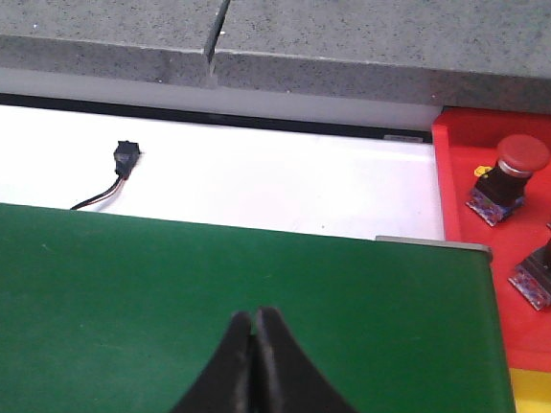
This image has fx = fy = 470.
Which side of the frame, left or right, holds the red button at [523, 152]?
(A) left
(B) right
B
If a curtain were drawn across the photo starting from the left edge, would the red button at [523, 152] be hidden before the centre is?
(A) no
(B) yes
A
